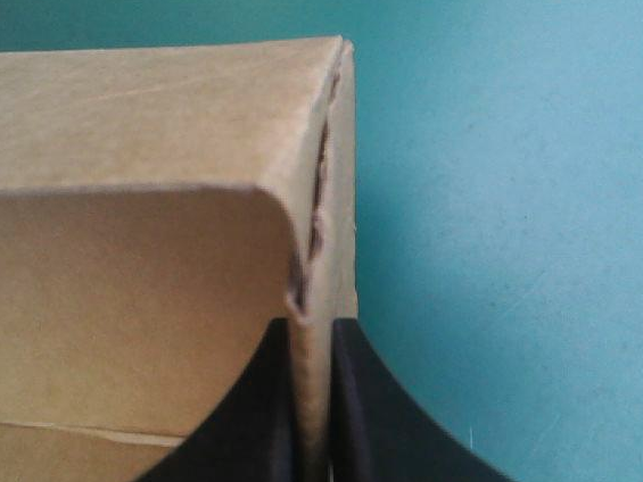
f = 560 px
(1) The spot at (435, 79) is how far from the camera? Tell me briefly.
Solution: 9.7 inches from the camera.
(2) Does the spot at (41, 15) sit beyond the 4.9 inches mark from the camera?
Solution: Yes.
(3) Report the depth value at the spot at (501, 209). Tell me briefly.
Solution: About 9.3 inches.
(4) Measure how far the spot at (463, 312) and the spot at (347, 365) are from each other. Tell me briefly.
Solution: The distance is about 5.9 inches.
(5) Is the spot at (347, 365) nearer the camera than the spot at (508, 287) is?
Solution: Yes.
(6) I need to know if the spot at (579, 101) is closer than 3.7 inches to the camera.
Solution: No.
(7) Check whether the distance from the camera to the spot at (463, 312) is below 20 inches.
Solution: Yes.
